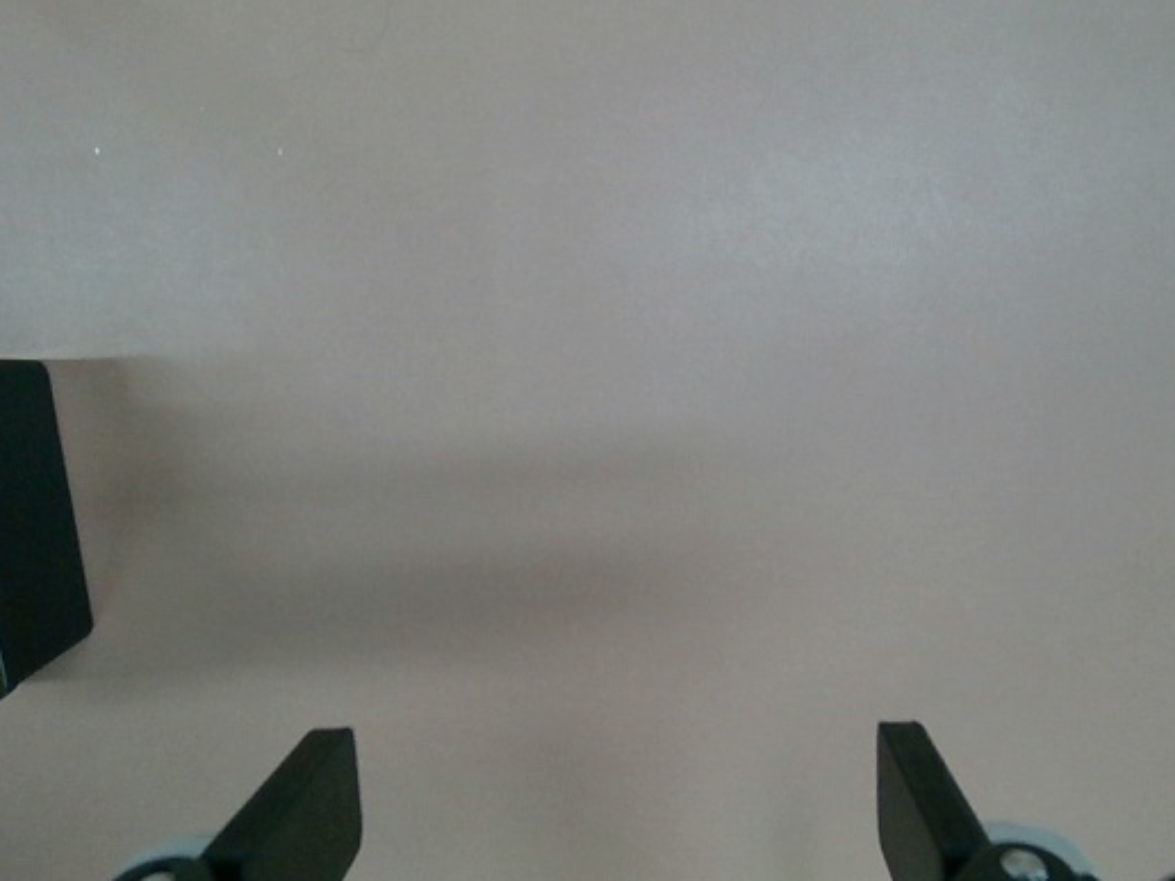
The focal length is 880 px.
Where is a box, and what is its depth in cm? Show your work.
Position in the image: (14, 531)
Opposite edges: (18, 360), (18, 686)
Size in pixels = 686 - 360 = 326 px
Physical size ~ 22.9 cm
Depth = focal length * physical size / size in pixels = 880 * 22.9 / 326 = 61.8 cm
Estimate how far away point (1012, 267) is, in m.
0.64
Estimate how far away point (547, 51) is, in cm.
63.2
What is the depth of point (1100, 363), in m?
0.65
